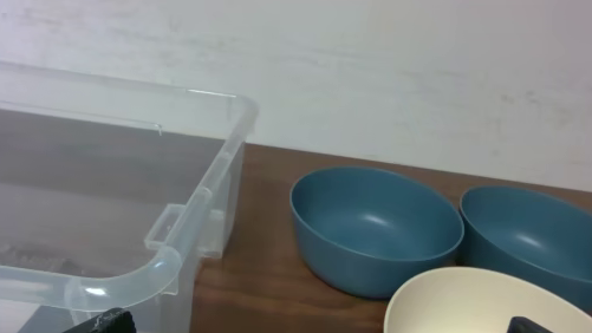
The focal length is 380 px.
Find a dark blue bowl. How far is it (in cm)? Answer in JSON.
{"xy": [379, 229], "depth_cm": 44.4}
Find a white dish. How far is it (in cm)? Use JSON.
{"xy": [455, 305], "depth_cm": 29.9}
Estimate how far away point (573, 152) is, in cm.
61.6
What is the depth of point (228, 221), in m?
0.377
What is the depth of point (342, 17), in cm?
51.9
